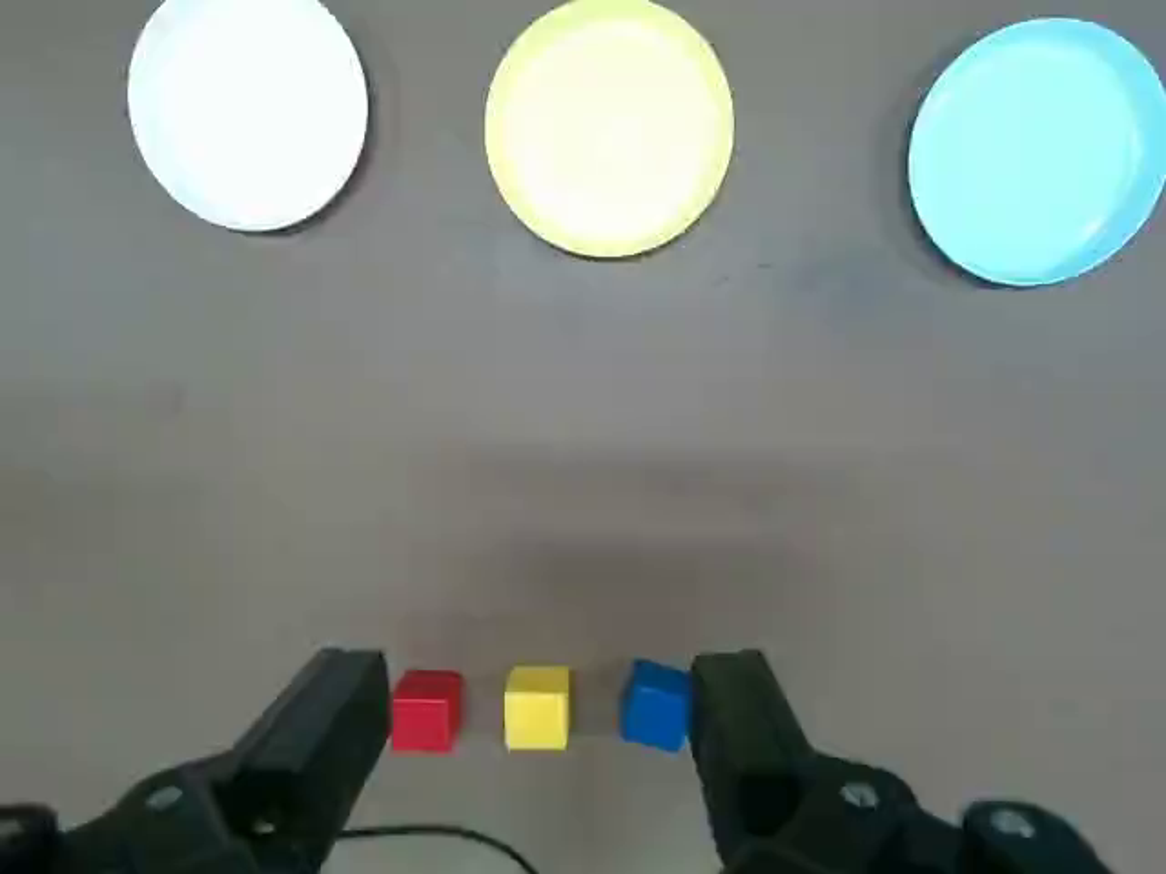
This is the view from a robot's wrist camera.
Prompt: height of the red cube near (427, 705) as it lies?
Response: about 52 mm

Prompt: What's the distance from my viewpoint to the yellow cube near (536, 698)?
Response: about 559 mm

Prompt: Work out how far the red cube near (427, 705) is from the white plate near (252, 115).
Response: about 482 mm

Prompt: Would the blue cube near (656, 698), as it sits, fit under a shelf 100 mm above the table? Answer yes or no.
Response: yes

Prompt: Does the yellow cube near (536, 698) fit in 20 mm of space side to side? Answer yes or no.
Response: no

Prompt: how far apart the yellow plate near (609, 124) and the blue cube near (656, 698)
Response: about 445 mm

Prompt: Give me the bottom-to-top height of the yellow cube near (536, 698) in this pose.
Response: about 51 mm

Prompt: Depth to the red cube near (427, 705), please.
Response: about 563 mm

